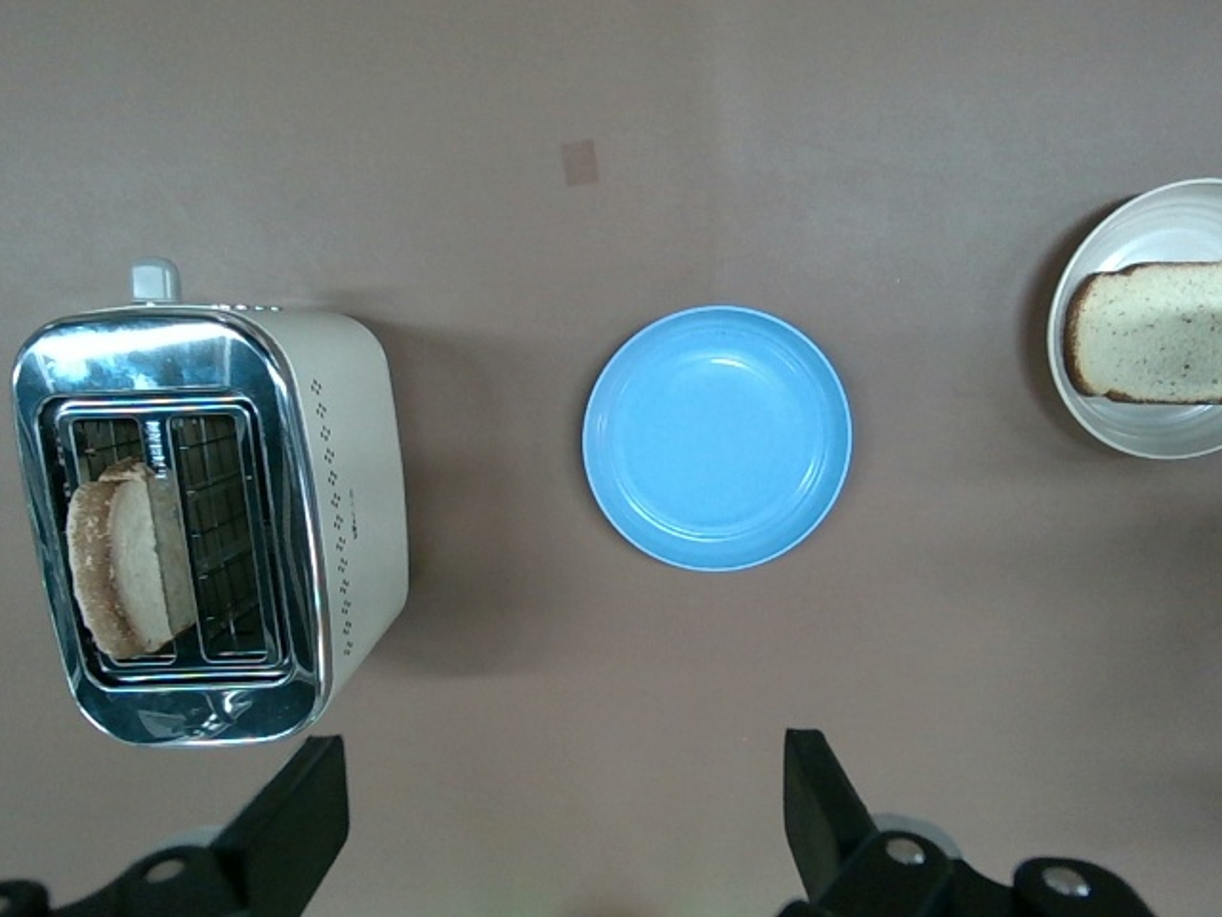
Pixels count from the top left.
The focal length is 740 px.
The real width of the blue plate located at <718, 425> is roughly 200 millimetres.
